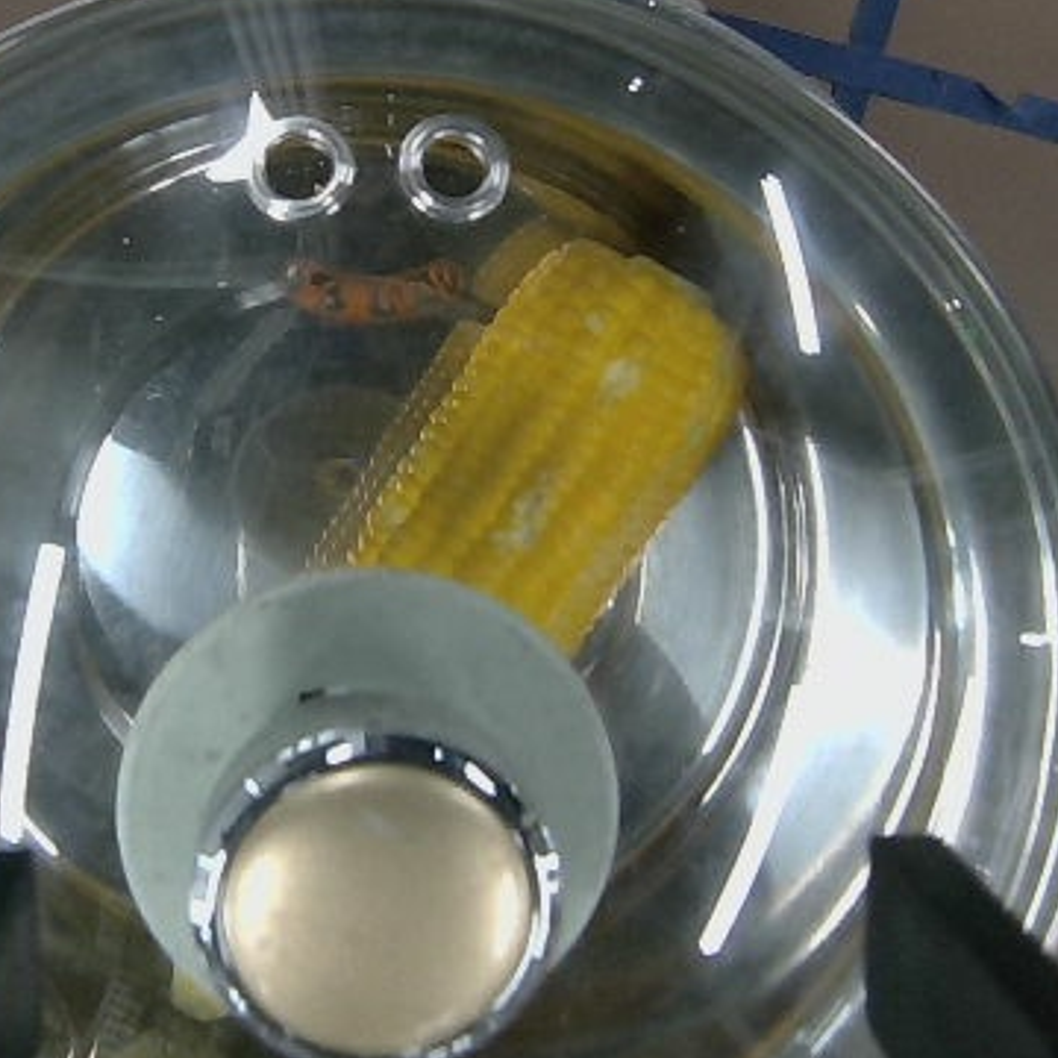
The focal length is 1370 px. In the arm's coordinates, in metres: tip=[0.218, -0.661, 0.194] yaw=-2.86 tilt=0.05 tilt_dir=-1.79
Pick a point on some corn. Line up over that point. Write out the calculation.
Corn: at (559, 424)
Going straight down, the gripper lands at: (441, 871)
Gap right in the picture ≈ 0.031 m
Gap up in the picture ≈ 0.042 m
Picture right, in the arm's axes = (cos(yaw), sin(yaw)) = (cos(-2.86), sin(-2.86)) = (-0.961, -0.278)
Picture up, in the arm's axes = (-sin(yaw), cos(yaw)) = (0.278, -0.961)
Move = gap right × picture right + gap up × picture up = 0.031 × (-0.961, -0.278) + 0.042 × (0.278, -0.961) = (-0.018, -0.049) m
Target = tip + move = (0.218, -0.661) + (-0.018, -0.049) = (0.200, -0.710) m
Length of the move = √((-0.018)² + (-0.049)²) = 0.052 m
Lined up before moving (within 0.02 m)? 0.052 ≥ 0.02, so no
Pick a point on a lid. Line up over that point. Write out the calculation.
Lid: at (430, 277)
Going straight down, the gripper lands at: (441, 871)
Gap right in the picture ≈ 0.012 m
Gap up in the picture ≈ 0.069 m
Picture right, in the arm's axes = (cos(yaw), sin(yaw)) = (cos(-2.86), sin(-2.86)) = (-0.961, -0.278)
Picture up, in the arm's axes = (-sin(yaw), cos(yaw)) = (0.278, -0.961)
Move = gap right × picture right + gap up × picture up = 0.012 × (-0.961, -0.278) + 0.069 × (0.278, -0.961) = (0.008, -0.070) m
Target = tip + move = (0.218, -0.661) + (0.008, -0.070) = (0.226, -0.731) m
Length of the move = √(0.008² + (-0.070)²) = 0.070 m
Lined up before moving (within 0.02 m)? 0.070 ≥ 0.02, so no
